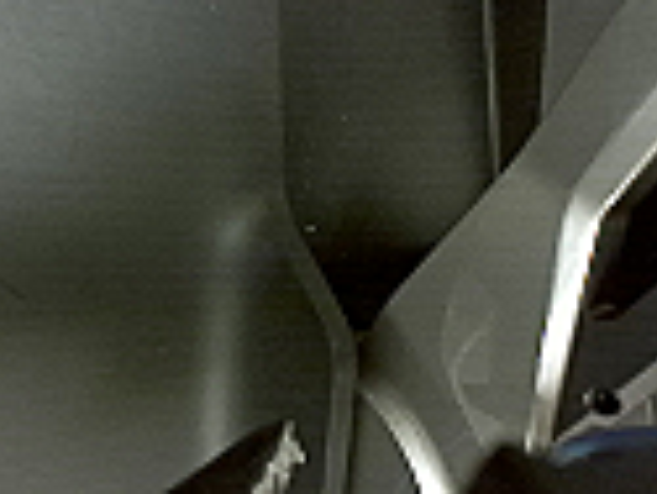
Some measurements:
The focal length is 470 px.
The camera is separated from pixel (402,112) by 0.269 meters.
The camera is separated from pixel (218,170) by 0.178 meters.
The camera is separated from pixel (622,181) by 0.130 meters.
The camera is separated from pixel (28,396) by 0.151 meters.
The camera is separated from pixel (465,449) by 0.157 meters.
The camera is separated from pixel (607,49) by 0.128 meters.
